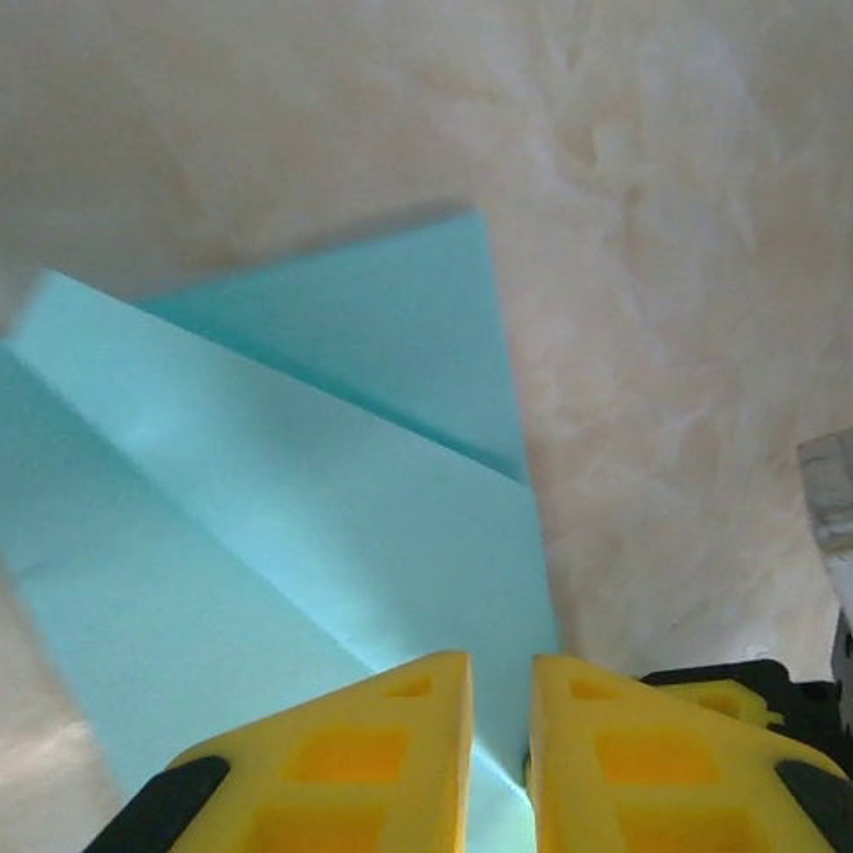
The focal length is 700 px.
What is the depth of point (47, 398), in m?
0.10
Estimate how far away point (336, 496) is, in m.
0.13
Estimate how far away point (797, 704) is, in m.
0.16
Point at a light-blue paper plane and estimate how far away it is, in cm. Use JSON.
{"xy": [249, 489], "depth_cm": 12.3}
